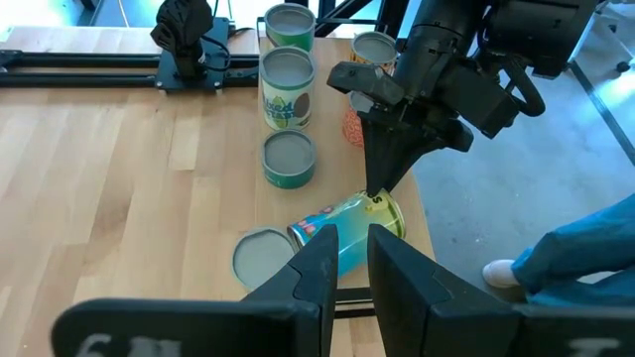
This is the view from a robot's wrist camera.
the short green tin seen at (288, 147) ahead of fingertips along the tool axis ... 0.27m
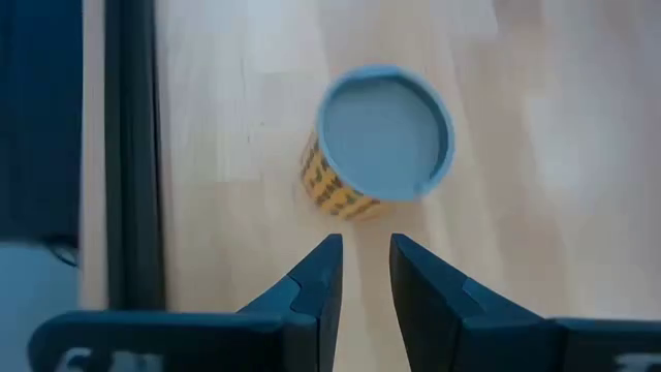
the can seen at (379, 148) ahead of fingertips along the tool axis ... 0.05m
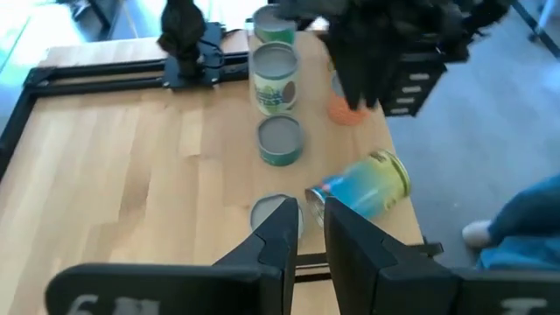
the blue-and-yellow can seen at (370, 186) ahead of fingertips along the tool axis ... 0.18m
